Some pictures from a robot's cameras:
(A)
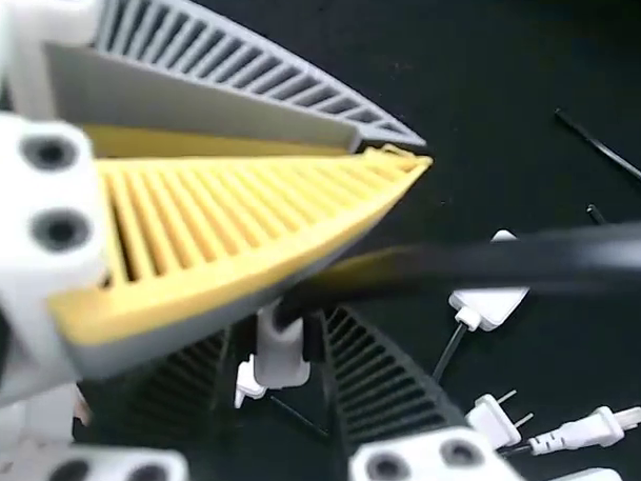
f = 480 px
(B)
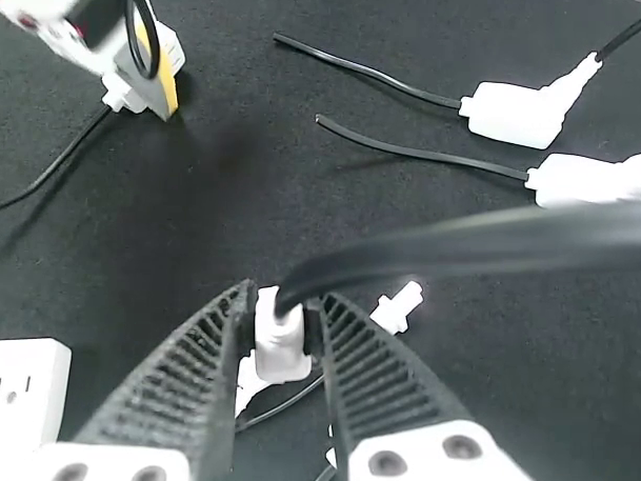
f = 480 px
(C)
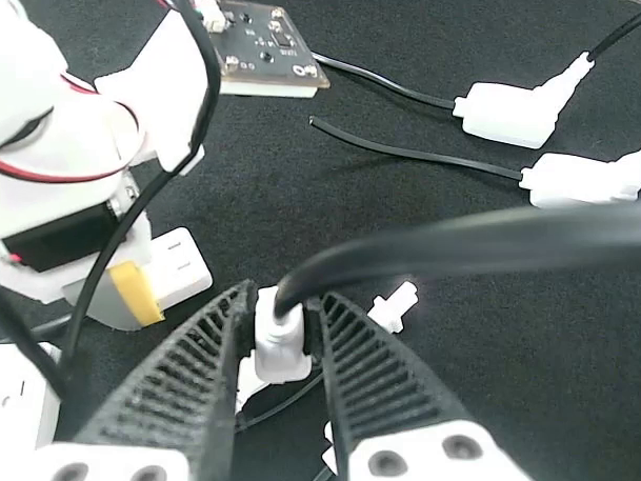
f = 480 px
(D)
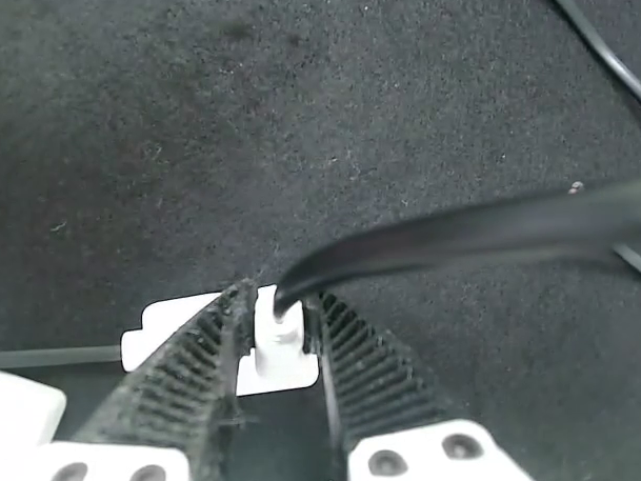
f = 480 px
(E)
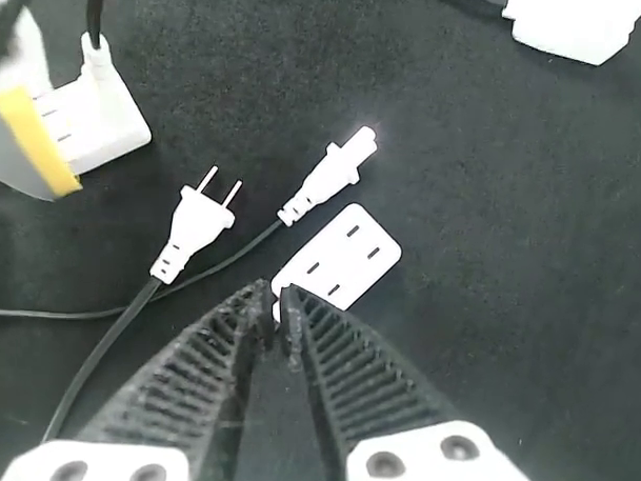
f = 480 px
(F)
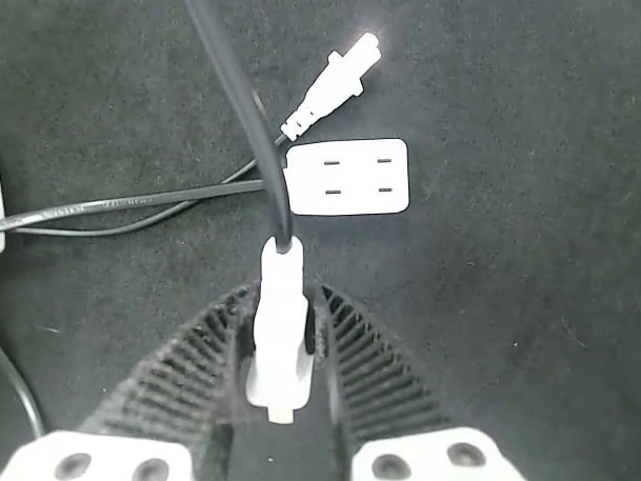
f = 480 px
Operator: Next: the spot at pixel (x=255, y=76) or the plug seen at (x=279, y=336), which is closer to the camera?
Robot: The plug seen at (x=279, y=336).
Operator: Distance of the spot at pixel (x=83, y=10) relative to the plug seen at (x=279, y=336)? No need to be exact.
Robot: Approx. 7 inches.
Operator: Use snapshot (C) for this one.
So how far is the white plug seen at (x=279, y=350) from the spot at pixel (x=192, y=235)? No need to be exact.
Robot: Approx. 6 inches.
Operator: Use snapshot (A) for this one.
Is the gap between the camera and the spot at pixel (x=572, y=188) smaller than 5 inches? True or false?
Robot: False.
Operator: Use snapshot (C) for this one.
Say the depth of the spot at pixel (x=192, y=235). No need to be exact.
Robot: Approx. 10 inches.
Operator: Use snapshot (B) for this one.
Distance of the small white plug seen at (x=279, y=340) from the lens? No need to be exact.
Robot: Approx. 5 inches.
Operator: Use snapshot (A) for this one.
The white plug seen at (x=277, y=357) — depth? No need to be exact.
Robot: Approx. 5 inches.
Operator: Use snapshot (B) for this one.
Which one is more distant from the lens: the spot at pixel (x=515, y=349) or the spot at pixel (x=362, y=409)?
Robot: The spot at pixel (x=515, y=349).
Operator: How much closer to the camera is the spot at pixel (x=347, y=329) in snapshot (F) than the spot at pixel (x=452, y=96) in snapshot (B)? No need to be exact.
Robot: 8 inches.
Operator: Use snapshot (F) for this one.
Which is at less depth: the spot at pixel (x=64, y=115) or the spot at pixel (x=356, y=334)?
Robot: The spot at pixel (x=356, y=334).
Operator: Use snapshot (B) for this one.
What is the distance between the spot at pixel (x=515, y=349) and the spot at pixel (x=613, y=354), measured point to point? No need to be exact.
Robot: Approx. 2 inches.
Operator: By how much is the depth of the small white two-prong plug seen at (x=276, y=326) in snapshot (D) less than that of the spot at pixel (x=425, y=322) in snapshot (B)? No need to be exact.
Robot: 5 inches.
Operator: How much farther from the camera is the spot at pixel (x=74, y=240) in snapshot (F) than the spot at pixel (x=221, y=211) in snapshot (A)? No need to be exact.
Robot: 5 inches.
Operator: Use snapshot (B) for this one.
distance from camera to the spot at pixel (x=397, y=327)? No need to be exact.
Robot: Approx. 9 inches.
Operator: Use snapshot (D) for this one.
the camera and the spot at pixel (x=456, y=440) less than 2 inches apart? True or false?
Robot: False.
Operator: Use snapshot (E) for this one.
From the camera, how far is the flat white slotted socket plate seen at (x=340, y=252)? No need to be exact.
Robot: Approx. 7 inches.
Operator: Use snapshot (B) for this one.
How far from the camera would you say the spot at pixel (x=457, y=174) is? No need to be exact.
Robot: Approx. 11 inches.
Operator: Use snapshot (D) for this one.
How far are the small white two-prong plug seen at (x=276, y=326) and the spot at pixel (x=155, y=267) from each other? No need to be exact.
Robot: Approx. 2 inches.
